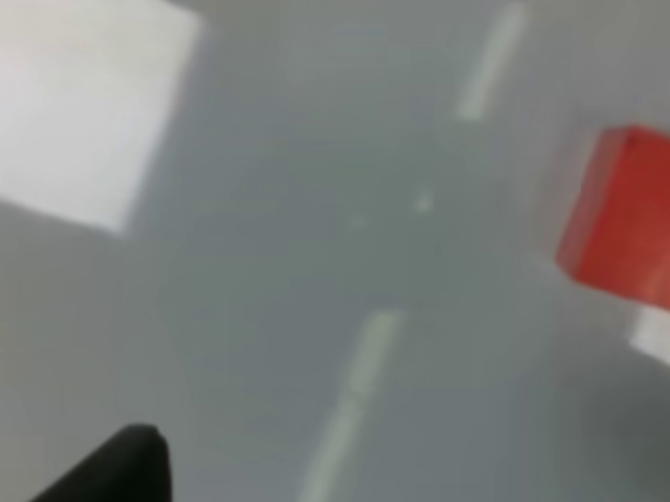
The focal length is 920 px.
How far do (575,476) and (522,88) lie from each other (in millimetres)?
124

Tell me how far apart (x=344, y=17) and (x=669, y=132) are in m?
0.104

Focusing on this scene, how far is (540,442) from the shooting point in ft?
0.959

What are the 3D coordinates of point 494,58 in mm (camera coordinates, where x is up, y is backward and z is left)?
(58, -279, -49)

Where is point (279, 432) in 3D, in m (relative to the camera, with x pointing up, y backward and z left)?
(-0.060, -0.303, 0.018)

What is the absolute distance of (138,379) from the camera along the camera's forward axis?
11.98 inches

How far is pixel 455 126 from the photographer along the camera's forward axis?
0.282 metres

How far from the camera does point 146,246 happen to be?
29.8 cm

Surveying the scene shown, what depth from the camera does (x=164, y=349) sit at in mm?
302

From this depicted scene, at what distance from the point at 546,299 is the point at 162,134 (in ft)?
0.429

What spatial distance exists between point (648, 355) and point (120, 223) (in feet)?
0.562

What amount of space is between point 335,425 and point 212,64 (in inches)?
4.75

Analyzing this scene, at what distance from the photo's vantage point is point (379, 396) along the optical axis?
0.976 ft

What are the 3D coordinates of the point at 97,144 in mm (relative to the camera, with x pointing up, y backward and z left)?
(33, -294, 74)

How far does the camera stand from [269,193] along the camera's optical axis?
29.1 cm

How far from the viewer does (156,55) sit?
28.7 centimetres

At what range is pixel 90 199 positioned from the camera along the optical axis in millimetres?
297

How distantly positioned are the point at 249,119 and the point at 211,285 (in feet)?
0.179
